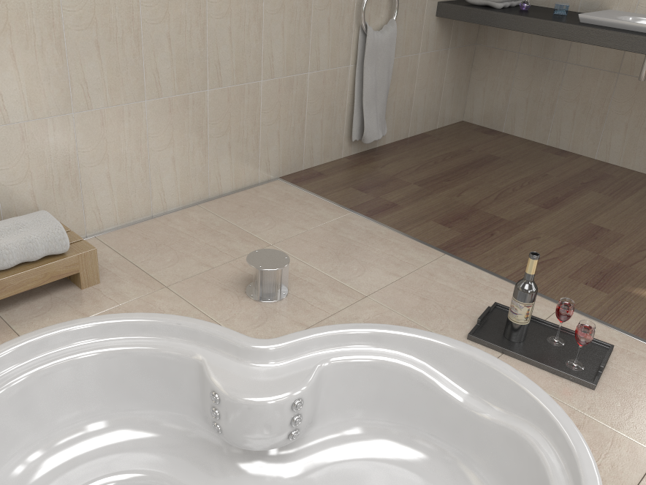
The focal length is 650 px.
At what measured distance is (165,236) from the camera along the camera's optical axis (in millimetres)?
2597

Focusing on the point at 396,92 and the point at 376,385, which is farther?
the point at 396,92

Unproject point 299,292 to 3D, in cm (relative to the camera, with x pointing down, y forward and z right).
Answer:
(18, 229, -8)

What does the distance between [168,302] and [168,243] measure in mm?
431

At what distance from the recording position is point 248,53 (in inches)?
111

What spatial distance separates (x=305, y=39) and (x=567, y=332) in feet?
5.76

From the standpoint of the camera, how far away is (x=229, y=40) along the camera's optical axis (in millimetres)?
2709

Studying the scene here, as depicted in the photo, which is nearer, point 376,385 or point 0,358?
point 0,358

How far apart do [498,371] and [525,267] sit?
734 millimetres

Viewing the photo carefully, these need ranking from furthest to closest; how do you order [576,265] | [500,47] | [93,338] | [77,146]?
[500,47] > [576,265] > [77,146] > [93,338]

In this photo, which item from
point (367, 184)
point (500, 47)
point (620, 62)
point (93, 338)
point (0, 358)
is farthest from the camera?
point (500, 47)

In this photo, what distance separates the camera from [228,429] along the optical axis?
1938 mm

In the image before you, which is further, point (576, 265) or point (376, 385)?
point (576, 265)

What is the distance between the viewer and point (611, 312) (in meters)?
2.32

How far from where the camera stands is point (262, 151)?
10.1 feet

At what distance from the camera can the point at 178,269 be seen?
2.38 metres

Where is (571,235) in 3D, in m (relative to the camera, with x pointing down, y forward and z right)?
(-0.03, 2.87, 1.09)

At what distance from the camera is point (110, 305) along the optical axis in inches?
84.2

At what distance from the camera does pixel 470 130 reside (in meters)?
4.17

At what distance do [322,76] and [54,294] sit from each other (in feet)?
5.56

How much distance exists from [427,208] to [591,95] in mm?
1434

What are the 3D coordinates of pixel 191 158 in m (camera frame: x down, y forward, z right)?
(-0.36, 2.79, -0.57)

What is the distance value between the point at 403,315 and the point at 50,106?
4.68 ft
